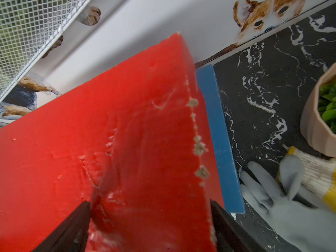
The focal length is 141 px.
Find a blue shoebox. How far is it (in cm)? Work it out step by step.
Pixel: (219, 131)
Edge pixels: (204, 66), (236, 212)
Apparent size = √((236 - 204)² + (212 - 66)²) = 149 px
Physical size ≈ 24.6 cm
Distance = focal length · physical size / apparent size = 141 · 24.6 / 149 = 23.3 cm
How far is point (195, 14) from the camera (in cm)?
31.8
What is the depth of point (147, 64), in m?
0.08
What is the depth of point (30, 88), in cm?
47.2
